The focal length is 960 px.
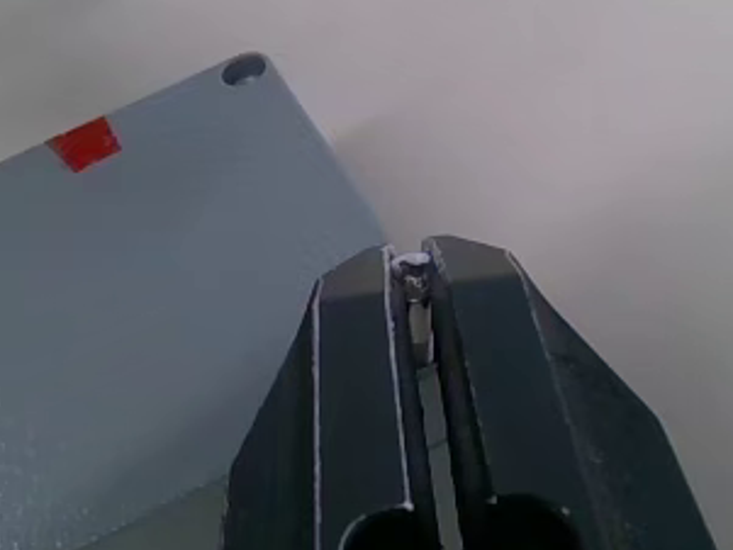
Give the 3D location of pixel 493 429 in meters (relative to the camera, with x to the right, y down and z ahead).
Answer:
(0.009, 0.011, 0.069)

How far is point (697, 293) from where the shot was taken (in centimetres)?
17.1

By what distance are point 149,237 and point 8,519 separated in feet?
0.14

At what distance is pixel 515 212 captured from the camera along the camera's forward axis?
0.19m

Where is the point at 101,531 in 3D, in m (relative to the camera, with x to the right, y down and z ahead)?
(-0.028, 0.027, 0.101)

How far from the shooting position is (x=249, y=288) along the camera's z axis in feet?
0.39

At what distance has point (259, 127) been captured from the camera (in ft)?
0.46

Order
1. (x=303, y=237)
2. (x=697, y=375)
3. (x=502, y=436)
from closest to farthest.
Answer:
(x=502, y=436) < (x=303, y=237) < (x=697, y=375)

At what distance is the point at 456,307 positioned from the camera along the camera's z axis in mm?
82

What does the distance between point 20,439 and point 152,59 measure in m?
0.14

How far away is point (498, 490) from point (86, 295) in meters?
0.07

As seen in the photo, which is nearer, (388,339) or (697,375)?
(388,339)

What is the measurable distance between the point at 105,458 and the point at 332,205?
0.141 ft

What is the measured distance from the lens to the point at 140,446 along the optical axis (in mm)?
108

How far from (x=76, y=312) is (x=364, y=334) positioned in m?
0.05

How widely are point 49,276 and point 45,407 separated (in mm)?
20

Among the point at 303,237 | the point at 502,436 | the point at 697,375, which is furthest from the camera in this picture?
the point at 697,375

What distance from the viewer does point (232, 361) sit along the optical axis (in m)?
0.11

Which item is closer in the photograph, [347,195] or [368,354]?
[368,354]

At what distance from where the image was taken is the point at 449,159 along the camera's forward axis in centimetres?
19.7

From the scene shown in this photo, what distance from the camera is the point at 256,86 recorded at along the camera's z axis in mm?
146

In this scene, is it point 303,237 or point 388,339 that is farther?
point 303,237

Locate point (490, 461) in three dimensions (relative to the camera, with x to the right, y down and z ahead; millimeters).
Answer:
(9, 13, 67)
